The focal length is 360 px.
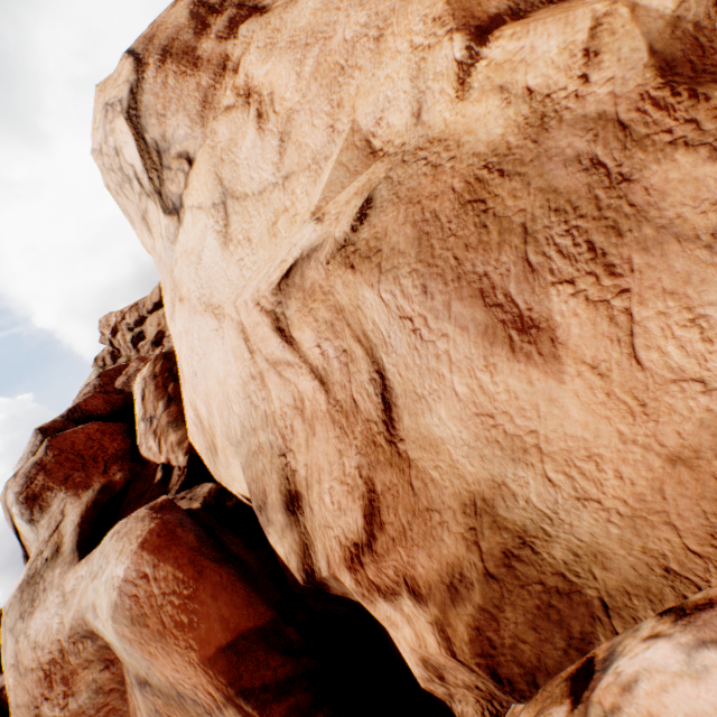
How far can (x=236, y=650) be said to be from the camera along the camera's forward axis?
12.4ft

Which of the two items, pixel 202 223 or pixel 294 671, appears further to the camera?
pixel 202 223

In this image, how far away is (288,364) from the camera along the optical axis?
12.2 feet

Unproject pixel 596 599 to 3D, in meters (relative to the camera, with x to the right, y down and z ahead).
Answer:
(1.71, 1.73, 2.57)

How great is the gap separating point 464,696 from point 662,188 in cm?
445

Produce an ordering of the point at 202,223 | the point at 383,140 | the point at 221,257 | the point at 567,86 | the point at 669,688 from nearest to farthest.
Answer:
the point at 669,688 → the point at 567,86 → the point at 383,140 → the point at 221,257 → the point at 202,223

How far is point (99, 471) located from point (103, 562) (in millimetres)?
5170

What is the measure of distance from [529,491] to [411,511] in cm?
97

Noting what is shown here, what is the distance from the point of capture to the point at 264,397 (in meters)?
4.05

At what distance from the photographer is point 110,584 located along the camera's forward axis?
4.33 m

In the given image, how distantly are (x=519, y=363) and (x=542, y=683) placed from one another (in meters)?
2.35

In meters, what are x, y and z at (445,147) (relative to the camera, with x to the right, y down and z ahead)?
(0.76, -1.85, 3.14)

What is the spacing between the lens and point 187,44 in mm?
6902

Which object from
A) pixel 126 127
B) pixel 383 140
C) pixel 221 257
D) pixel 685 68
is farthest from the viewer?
pixel 126 127

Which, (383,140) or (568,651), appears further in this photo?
(383,140)

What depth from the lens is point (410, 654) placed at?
3383 millimetres

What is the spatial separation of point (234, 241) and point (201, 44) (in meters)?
4.57

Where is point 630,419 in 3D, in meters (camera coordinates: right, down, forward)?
(1.64, 0.37, 2.16)

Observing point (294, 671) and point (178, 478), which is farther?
point (178, 478)

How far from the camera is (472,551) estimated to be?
283 centimetres

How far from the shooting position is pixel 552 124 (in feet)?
8.64

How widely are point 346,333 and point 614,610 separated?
9.29 ft

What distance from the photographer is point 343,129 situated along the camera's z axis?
415 cm
